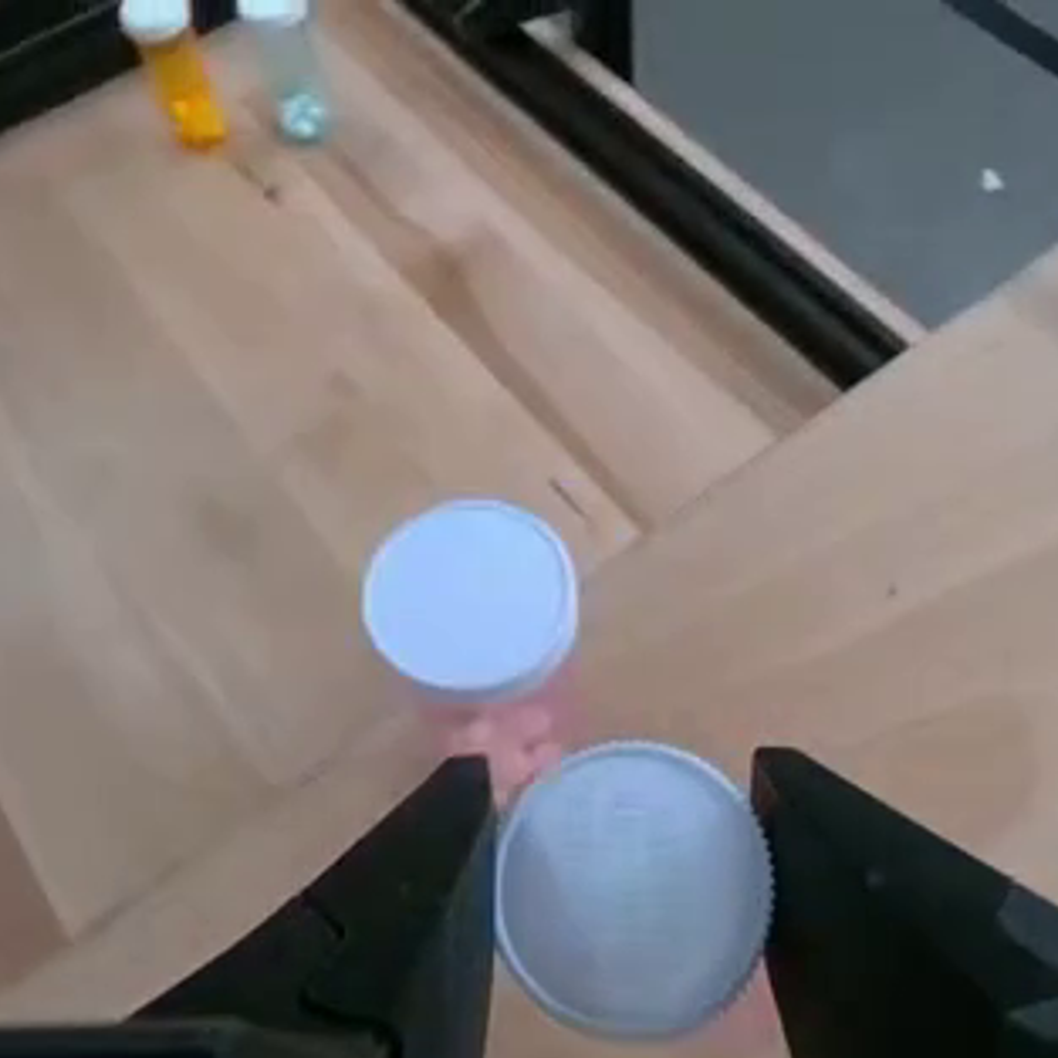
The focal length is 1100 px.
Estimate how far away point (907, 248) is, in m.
1.587
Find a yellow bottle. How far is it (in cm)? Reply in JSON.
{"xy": [187, 79], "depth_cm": 45.9}
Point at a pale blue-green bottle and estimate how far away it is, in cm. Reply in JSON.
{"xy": [292, 65], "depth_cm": 46.0}
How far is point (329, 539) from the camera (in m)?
0.384
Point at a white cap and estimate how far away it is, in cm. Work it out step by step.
Pixel: (474, 606)
Edges: (363, 601), (576, 601)
Size in the image = 576 − 363 = 213 px
Actual size ≈ 2.6 cm
Distance = focal length × actual size ÷ size in the image = 1100 × 2.6 ÷ 213 = 13.4 cm
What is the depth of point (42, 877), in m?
0.333
